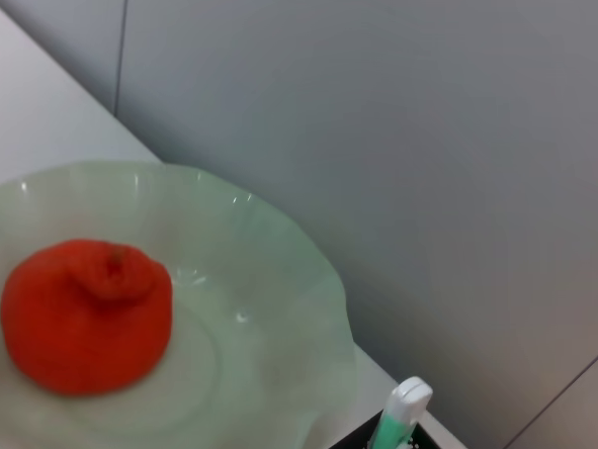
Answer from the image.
What's the distance from my viewpoint to the surface at x=20, y=105?
approx. 48.5 centimeters
What's the distance from my viewpoint to the surface at x=315, y=41?
approx. 35.6 centimeters
What's the distance from my viewpoint to the surface at x=331, y=200?
approx. 39.8 centimeters
What's the distance from my viewpoint to the surface at x=120, y=347?
approx. 30.6 centimeters
What's the distance from my viewpoint to the surface at x=496, y=91?
approx. 29.6 centimeters
What's the distance from my viewpoint to the surface at x=253, y=344?
approx. 36.5 centimeters
